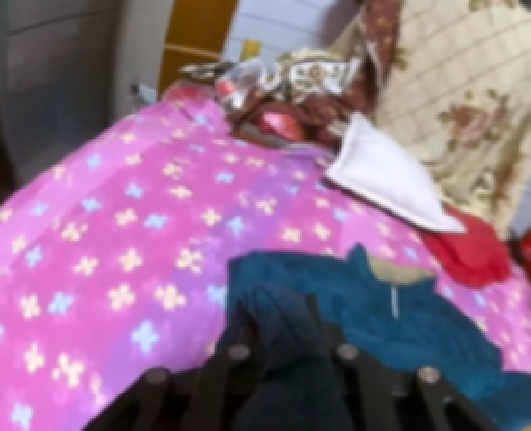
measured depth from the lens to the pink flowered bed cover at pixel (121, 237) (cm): 38.4
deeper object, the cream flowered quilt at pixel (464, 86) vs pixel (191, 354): cream flowered quilt at pixel (464, 86)
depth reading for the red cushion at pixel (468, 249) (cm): 54.8
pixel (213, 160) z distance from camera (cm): 60.1
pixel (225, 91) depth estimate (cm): 80.4
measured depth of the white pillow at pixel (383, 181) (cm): 64.2
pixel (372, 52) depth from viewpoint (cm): 66.2
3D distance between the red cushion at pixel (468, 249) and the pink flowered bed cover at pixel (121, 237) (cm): 79.0
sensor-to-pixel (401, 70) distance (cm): 70.0
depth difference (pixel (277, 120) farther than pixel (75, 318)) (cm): 50.5
